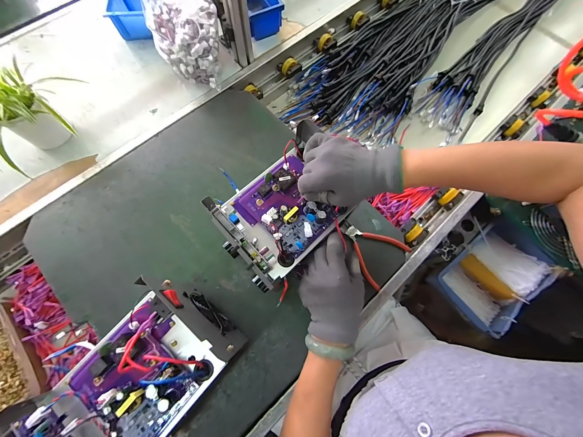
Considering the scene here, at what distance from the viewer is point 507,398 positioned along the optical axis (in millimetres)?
212

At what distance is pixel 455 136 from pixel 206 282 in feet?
2.47

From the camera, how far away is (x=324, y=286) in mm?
338

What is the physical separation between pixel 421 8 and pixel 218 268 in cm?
102.8

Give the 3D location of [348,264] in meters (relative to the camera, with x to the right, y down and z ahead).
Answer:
(0.085, 0.069, 0.375)

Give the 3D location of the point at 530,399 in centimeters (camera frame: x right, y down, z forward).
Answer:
(19.4, 14.6, 20.3)

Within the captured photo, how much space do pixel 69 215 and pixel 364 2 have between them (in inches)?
40.14

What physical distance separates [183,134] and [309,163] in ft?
1.36

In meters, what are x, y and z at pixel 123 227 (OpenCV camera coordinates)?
(-0.353, 0.019, 0.527)

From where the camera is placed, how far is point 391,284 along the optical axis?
0.50 m

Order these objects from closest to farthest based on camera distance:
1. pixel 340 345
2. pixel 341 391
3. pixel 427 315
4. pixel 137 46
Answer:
1. pixel 340 345
2. pixel 341 391
3. pixel 137 46
4. pixel 427 315

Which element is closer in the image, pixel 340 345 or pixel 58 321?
pixel 340 345

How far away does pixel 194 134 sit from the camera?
1.997 ft

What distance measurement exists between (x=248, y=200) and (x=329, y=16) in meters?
0.69

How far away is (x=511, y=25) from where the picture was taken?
83.2 cm

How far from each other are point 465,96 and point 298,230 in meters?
0.72

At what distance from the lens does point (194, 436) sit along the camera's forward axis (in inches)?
16.81

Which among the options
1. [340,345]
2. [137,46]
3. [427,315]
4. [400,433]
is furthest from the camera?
[427,315]

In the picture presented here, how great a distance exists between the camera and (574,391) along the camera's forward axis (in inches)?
7.41

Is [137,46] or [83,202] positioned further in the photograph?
[137,46]

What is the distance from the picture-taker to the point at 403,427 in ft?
0.78

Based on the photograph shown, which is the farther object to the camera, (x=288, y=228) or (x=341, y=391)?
(x=341, y=391)

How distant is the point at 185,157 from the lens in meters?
0.59
